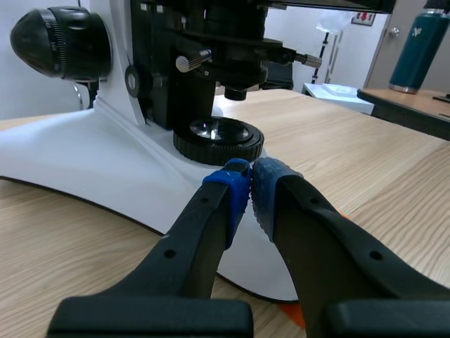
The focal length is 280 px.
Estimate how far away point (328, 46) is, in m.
2.520
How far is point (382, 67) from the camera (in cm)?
234.1
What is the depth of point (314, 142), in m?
0.439
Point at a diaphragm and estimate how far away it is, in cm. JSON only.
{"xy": [238, 72], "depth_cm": 17.1}
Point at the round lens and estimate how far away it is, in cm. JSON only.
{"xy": [219, 138], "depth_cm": 18.3}
